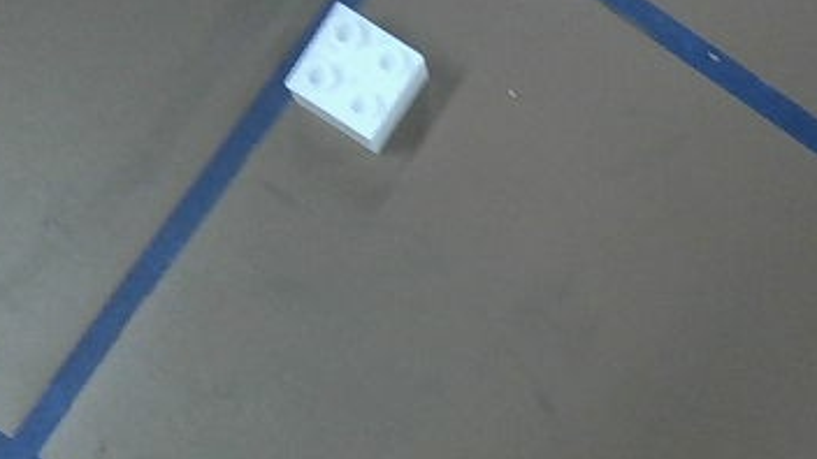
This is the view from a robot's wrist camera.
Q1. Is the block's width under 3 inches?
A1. Yes

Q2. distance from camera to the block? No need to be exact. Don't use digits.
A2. Thirteen inches

